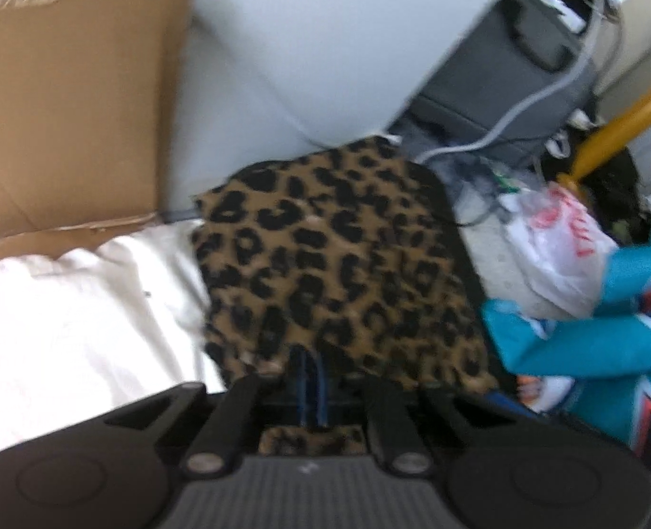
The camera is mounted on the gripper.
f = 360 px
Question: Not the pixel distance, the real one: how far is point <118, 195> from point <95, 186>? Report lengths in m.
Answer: About 0.023 m.

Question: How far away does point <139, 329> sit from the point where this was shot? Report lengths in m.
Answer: About 0.197 m.

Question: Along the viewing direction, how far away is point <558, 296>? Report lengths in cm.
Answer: About 35.2 cm.

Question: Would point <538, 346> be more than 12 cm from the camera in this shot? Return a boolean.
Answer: True

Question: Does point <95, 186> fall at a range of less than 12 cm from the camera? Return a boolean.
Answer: False

